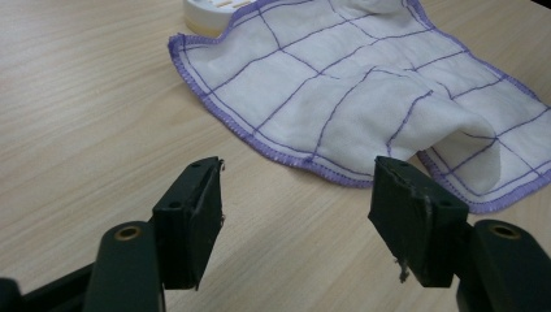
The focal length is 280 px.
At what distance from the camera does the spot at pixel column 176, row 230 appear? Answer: The depth of the spot at pixel column 176, row 230 is 68 millimeters.
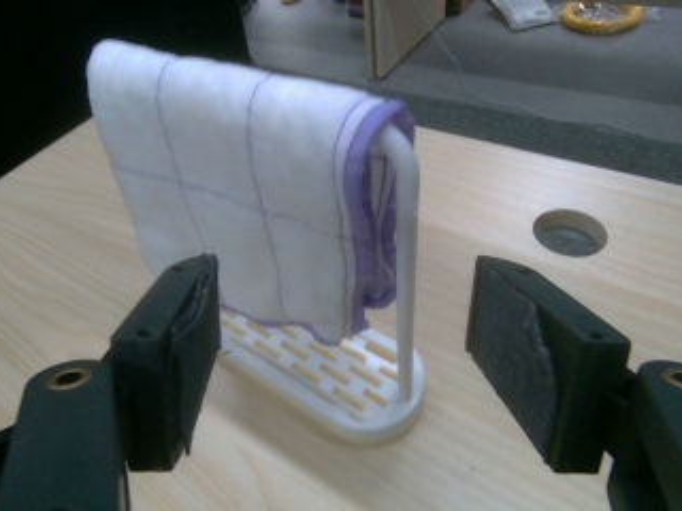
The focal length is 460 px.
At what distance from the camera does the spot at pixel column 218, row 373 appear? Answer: The depth of the spot at pixel column 218, row 373 is 303 millimeters.
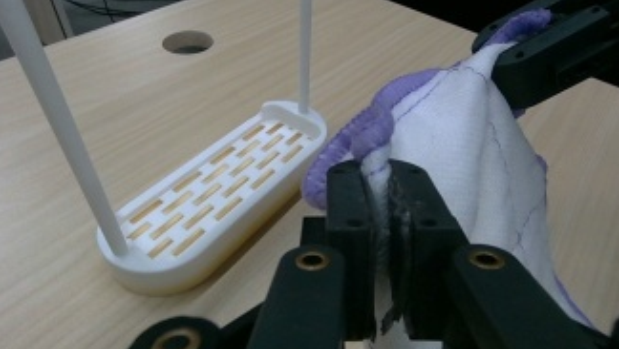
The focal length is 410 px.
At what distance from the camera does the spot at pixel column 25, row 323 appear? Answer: The depth of the spot at pixel column 25, row 323 is 213 millimeters.
